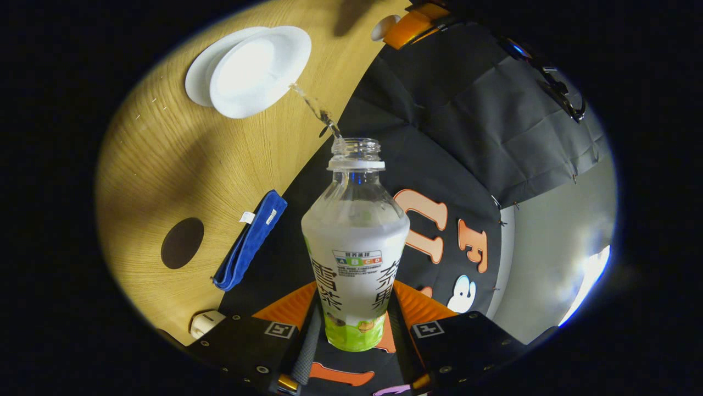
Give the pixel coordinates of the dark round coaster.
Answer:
(181, 242)

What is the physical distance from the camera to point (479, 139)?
0.687m

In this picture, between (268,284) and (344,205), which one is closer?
(344,205)

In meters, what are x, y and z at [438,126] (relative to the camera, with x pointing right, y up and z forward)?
(0.419, 0.431, 0.730)

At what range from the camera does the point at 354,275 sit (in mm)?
73

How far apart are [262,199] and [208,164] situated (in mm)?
266

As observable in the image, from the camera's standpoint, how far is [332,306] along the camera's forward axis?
9.0 centimetres

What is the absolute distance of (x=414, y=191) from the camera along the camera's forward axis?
0.672 m

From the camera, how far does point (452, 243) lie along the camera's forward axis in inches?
26.04

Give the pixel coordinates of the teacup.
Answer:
[258, 69]

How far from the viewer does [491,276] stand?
2.436ft

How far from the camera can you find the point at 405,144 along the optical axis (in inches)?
28.68

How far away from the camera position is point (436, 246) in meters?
0.616

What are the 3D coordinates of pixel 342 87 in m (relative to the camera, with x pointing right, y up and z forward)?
(-0.033, 0.413, 0.449)

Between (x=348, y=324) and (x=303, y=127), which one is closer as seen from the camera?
(x=348, y=324)

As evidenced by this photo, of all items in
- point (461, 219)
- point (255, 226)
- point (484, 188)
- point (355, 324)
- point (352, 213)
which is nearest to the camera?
point (352, 213)

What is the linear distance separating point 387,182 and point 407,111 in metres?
0.446

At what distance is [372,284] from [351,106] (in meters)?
0.811

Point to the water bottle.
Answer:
[355, 242]

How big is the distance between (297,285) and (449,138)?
0.967 metres

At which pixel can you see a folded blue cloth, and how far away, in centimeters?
(250, 247), 39.4 centimeters
